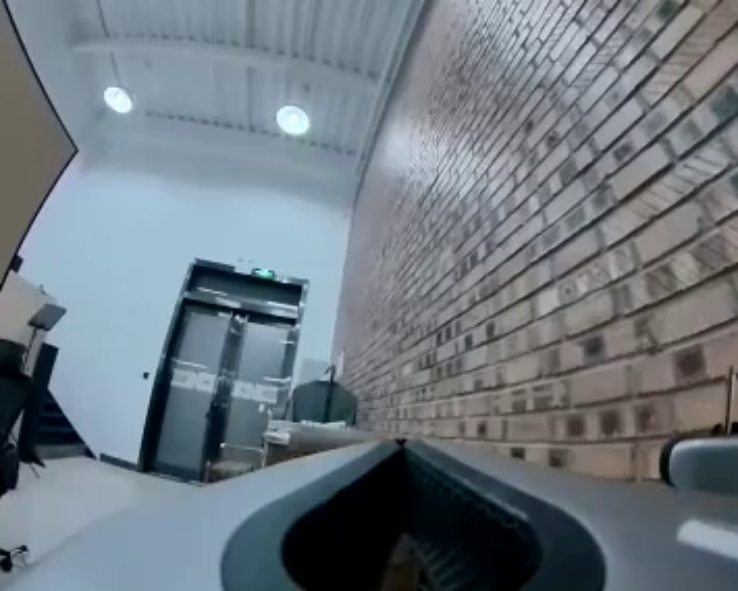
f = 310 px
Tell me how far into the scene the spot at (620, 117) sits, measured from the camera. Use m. The camera is 0.424 metres from the spot at (620, 117).
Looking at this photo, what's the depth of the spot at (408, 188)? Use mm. 1877 millimetres from the camera.
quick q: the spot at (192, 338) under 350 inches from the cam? Yes.
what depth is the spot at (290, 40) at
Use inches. Close to 146.2 inches.
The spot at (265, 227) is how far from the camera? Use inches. Depth: 191.6 inches.
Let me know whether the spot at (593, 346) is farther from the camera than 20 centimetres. Yes.
